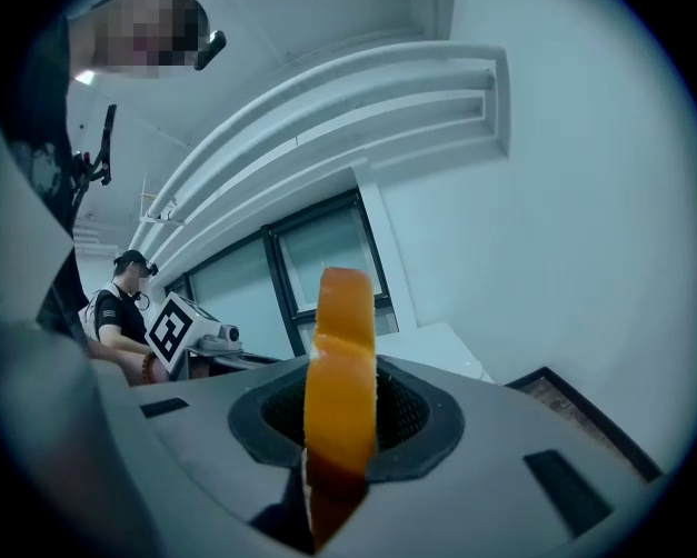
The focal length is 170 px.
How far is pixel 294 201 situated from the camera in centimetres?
112.9

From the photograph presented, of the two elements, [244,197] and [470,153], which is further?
[244,197]

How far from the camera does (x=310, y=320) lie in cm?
138.4

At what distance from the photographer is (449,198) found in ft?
2.642

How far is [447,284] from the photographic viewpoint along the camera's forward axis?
2.816 feet

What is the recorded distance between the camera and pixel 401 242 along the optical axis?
904mm

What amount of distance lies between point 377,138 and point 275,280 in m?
1.319

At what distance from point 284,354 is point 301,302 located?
0.591 m

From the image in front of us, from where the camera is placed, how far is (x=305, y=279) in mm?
1409

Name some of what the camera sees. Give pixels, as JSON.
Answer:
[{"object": "bread", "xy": [341, 362]}]

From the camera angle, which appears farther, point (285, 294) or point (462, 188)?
point (285, 294)

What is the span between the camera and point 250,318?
5.273ft

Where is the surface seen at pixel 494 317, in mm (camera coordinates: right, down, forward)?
(854, 228, 793)

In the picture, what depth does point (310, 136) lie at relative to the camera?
0.820 meters

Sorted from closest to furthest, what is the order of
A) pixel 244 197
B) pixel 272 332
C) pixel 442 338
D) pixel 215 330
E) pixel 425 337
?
pixel 215 330 → pixel 442 338 → pixel 425 337 → pixel 244 197 → pixel 272 332

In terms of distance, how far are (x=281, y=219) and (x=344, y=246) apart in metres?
0.607

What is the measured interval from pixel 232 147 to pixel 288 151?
341mm

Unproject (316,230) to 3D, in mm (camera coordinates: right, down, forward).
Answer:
(-263, -395, 1323)
